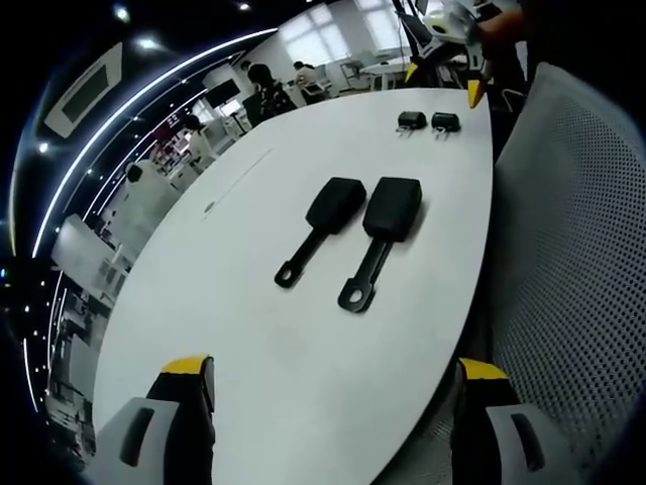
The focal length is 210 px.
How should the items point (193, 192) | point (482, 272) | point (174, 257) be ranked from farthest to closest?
point (193, 192) > point (174, 257) > point (482, 272)

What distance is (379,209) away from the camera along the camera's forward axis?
0.700 ft

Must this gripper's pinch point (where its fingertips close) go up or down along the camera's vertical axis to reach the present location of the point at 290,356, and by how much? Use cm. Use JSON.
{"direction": "down", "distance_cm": 3.7}

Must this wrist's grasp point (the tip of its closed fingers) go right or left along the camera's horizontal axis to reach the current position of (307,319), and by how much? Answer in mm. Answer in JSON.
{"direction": "left", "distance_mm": 28}

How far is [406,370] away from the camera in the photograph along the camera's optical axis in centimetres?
14.4

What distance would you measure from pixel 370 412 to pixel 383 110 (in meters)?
0.58

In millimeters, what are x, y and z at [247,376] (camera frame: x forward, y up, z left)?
(190, -127, 89)

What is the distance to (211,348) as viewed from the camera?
0.749ft

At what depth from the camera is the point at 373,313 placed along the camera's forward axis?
182 millimetres

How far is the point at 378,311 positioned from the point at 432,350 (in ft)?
0.19

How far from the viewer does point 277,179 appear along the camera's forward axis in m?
0.40

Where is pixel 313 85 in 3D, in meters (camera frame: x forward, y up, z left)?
(3.083, 3.251, 0.351)

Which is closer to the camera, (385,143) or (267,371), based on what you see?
(267,371)

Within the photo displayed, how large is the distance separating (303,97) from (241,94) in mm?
1188

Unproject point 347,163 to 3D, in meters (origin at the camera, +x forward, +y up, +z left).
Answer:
(0.334, 0.157, -0.027)

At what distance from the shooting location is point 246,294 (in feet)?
0.84

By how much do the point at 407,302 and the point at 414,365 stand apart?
0.181 feet

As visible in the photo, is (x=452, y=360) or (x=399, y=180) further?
(x=399, y=180)

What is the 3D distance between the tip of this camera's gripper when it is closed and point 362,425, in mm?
78

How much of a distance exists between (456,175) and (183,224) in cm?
67.3

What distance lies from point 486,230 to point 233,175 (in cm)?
61.7

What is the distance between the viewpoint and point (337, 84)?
3315 mm

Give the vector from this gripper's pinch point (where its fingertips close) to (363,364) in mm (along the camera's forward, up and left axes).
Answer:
(44, -30, -23)

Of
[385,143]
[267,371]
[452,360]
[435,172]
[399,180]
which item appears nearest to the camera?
[452,360]

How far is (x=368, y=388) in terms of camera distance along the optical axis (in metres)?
0.15

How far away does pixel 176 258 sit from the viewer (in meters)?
0.42

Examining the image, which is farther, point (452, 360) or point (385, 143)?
point (385, 143)
